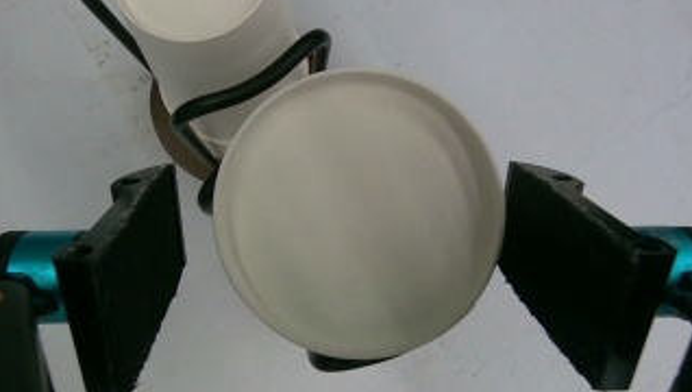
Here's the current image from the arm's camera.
Which object lies further away from the lens, pixel 260,66 or pixel 3,227? Format: JSON
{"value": "pixel 3,227"}
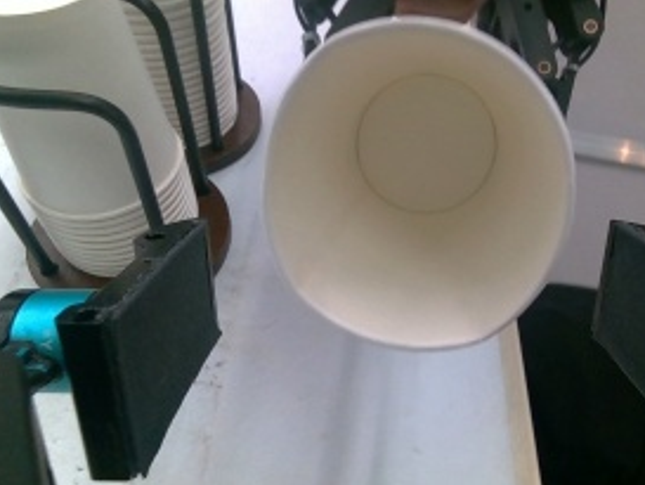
Which object lies further away from the lens, pixel 610,450 or pixel 166,216? Format: JSON
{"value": "pixel 610,450"}
